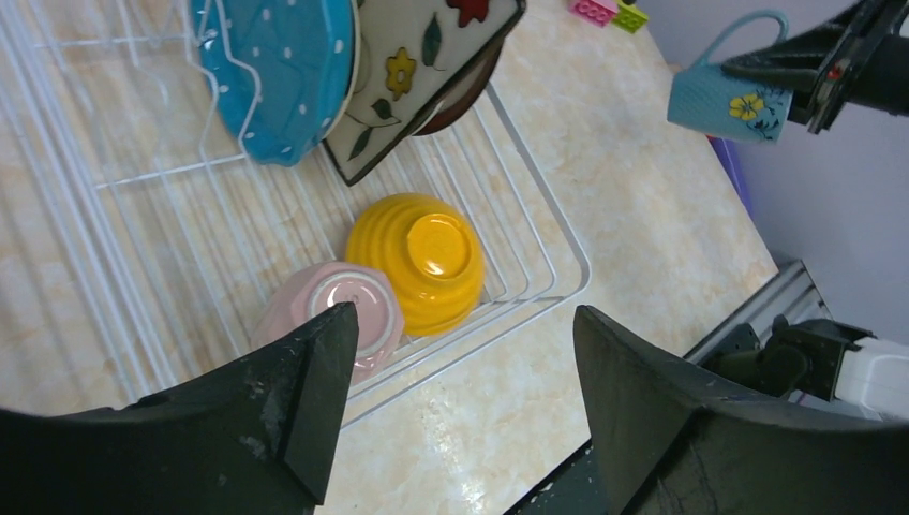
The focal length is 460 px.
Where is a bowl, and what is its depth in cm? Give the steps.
Location: (427, 258)
Opposite edges: (377, 203), (468, 316)
Size in pixels = √((468 − 377)² + (316 − 203)²) = 145 px
Real size ≈ 12.0 cm
Depth = focal length × real size ÷ size in pixels = 460 × 12.0 ÷ 145 = 38.1 cm
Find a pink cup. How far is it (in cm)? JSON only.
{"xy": [372, 312], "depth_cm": 25.6}
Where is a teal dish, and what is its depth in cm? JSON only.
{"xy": [281, 64], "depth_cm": 30.8}
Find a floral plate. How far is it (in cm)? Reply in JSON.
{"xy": [423, 75], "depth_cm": 30.9}
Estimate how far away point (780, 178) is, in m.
0.723
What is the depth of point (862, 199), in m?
0.652
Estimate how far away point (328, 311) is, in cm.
13.2
